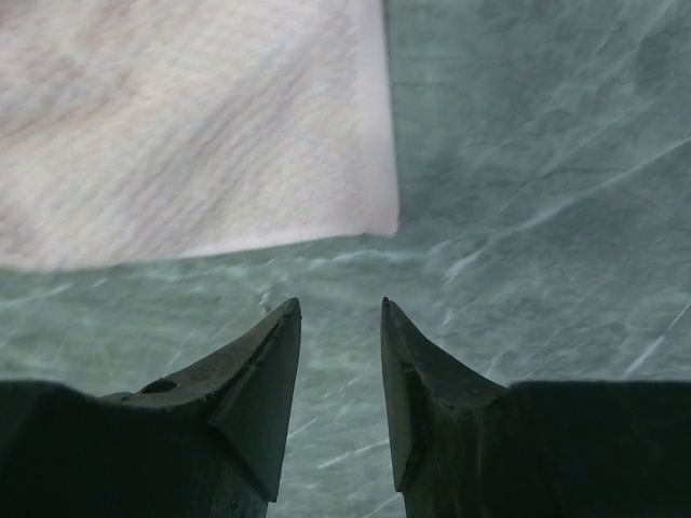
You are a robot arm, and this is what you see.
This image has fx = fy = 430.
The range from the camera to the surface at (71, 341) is 20 cm.
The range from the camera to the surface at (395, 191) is 17 cm.
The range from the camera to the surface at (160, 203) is 16 cm.
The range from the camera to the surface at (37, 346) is 20 cm.
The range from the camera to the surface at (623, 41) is 14 cm.
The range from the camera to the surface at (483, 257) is 19 cm.
